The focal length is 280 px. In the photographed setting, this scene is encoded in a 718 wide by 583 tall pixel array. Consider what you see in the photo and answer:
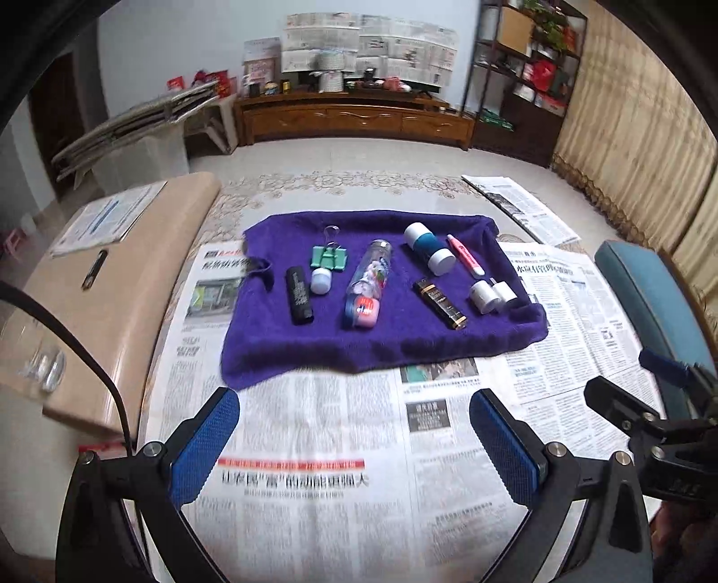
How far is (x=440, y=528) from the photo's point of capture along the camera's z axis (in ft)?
0.589

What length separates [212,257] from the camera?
0.362 m

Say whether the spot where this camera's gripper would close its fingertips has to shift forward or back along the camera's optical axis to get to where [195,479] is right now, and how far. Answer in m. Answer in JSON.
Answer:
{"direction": "back", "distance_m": 0.065}

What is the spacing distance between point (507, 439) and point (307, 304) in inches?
9.91

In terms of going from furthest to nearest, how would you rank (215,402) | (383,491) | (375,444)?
(375,444) → (383,491) → (215,402)

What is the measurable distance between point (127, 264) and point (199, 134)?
1961 mm

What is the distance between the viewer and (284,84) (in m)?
1.410

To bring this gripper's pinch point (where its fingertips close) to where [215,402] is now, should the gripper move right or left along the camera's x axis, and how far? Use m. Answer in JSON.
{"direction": "left", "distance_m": 0.052}

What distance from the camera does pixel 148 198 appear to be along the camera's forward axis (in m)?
0.386

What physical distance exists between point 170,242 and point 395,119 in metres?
1.984

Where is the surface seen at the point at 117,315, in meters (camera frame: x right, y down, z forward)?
(-0.282, 0.005, 0.239)

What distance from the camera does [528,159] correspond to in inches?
78.99

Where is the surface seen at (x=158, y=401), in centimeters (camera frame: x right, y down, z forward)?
(-21.1, 9.6, 23.0)

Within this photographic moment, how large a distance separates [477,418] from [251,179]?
592mm

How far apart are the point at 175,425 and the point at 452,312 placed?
32.6 centimetres

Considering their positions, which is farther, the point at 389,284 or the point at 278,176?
the point at 278,176

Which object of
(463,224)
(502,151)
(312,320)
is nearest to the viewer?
(312,320)

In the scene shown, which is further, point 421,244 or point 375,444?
point 421,244

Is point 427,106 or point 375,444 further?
point 427,106

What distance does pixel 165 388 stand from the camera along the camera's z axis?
24.0 cm

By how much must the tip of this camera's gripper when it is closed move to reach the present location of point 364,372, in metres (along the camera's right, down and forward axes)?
(0.010, 0.026, 0.140)

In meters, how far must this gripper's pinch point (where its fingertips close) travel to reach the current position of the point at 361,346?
0.120

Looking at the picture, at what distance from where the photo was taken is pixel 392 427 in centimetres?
23.9

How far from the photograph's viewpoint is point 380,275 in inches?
12.23

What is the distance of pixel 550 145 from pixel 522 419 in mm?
2980

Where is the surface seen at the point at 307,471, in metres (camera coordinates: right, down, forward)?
(-0.041, 0.139, 0.210)

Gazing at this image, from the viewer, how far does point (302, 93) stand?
146.6 centimetres
